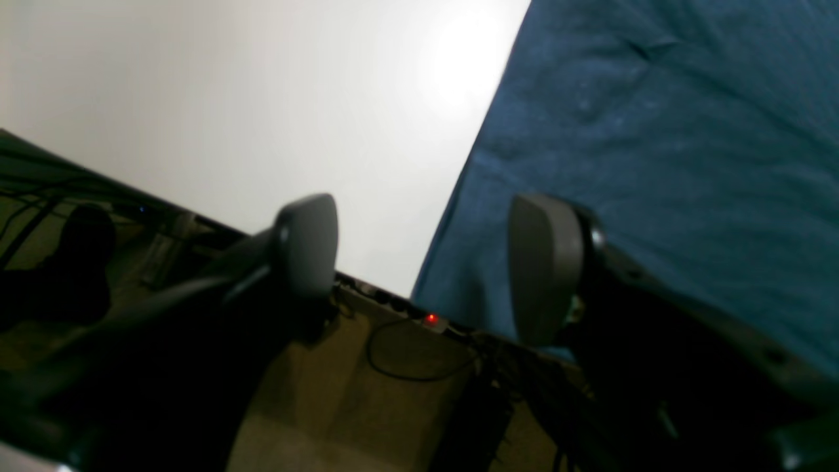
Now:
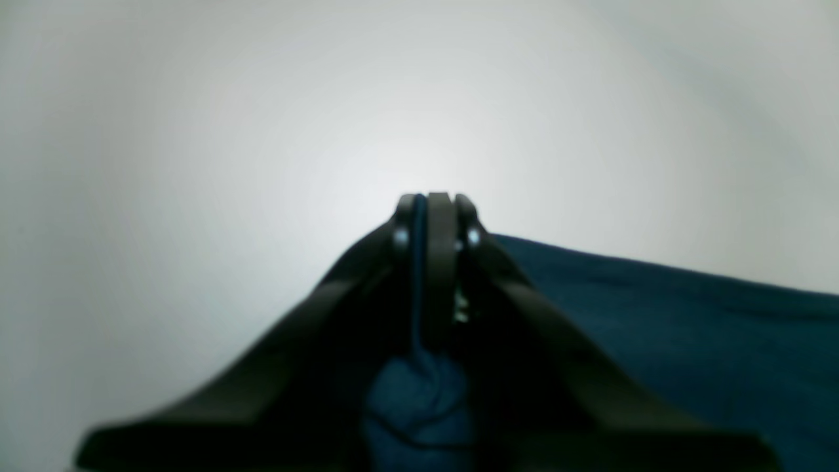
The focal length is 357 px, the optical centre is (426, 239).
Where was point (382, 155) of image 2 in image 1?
out of view
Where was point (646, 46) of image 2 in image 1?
out of view
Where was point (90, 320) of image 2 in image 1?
out of view
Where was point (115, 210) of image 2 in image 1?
out of view
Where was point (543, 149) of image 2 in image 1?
out of view
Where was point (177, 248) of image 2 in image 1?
out of view
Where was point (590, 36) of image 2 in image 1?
out of view
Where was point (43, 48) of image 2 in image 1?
out of view
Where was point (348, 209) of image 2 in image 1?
out of view
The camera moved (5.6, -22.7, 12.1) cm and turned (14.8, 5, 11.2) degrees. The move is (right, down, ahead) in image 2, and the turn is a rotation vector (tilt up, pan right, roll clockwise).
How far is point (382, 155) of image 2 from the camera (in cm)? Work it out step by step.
Match in image 1: out of view, so can't triangulate
Estimated depth: about 15.7 cm
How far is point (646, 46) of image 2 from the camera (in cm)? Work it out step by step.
Match in image 1: out of view, so can't triangulate
Estimated depth: about 17.1 cm
